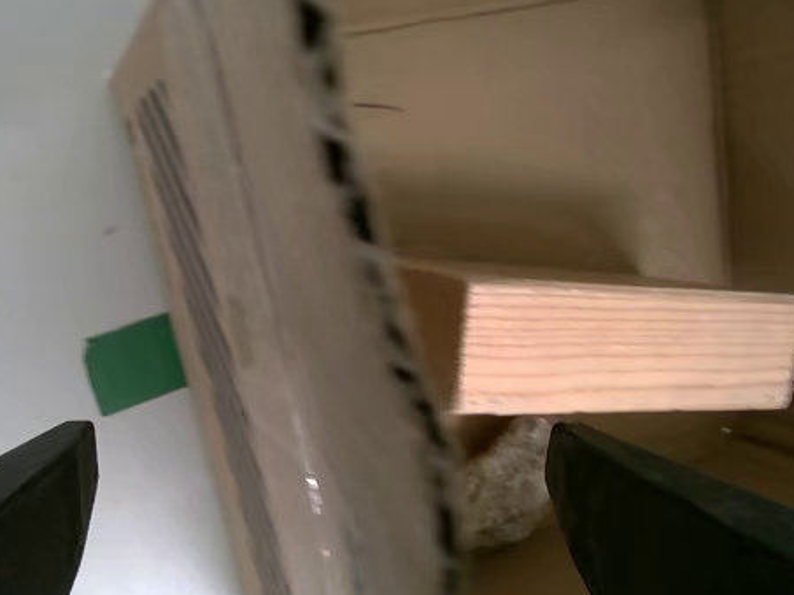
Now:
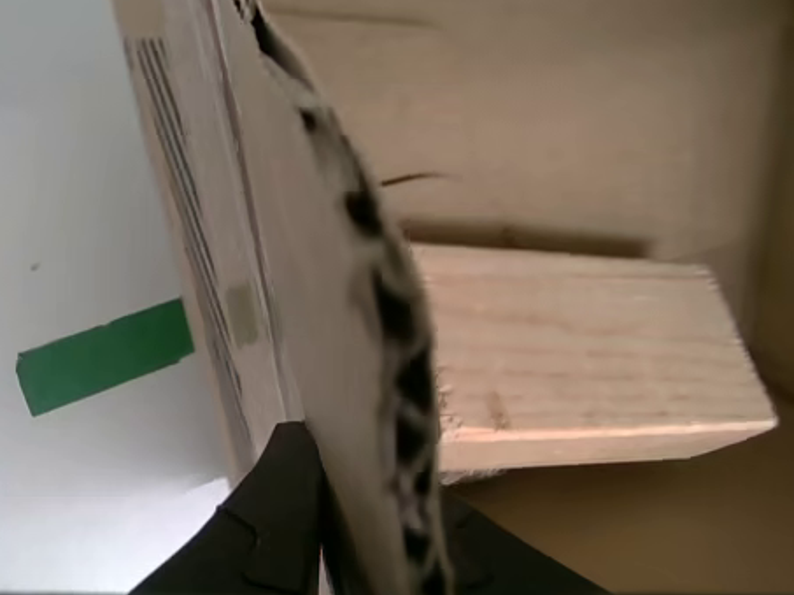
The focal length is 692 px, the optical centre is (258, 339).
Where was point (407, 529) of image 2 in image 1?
on the gripper
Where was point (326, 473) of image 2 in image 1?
on the gripper
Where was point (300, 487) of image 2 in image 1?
on the gripper
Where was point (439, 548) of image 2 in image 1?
on the gripper
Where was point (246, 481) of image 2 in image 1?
on the gripper
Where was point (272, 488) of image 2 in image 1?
on the gripper
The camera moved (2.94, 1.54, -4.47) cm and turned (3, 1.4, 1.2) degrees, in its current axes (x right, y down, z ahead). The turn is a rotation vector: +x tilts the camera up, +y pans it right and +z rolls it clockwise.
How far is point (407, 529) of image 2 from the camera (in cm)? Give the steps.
In image 1: it moves with the camera, so can't triangulate
Depth ≈ 6.7 cm
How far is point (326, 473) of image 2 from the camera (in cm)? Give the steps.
In image 1: it moves with the camera, so can't triangulate
Depth ≈ 8.8 cm
